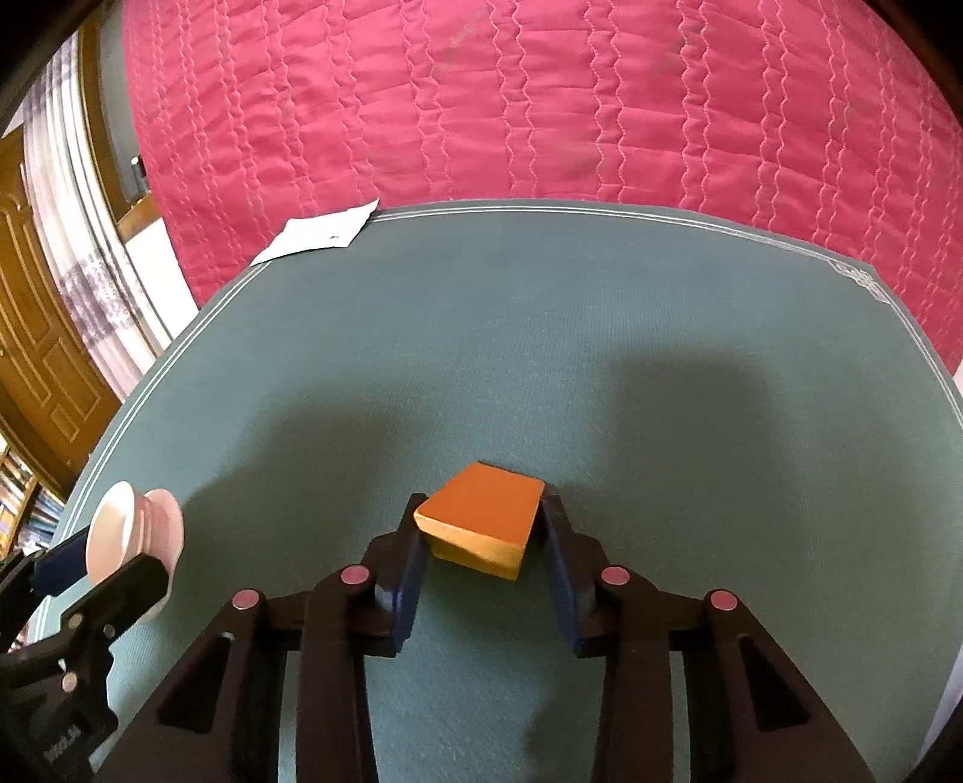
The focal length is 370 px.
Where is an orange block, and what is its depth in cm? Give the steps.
Location: (482, 518)
Endpoints: (425, 500), (530, 532)
Size in pixels = sqrt((530 - 425)**2 + (532 - 500)**2) = 110 px
Physical size ~ 3.2 cm
Depth = focal length * physical size / size in pixels = 370 * 3.2 / 110 = 10.8 cm
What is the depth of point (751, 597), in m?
0.10
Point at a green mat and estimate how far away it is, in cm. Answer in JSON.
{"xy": [541, 336], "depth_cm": 19.7}
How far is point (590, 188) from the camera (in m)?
0.35
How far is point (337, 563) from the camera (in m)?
0.13
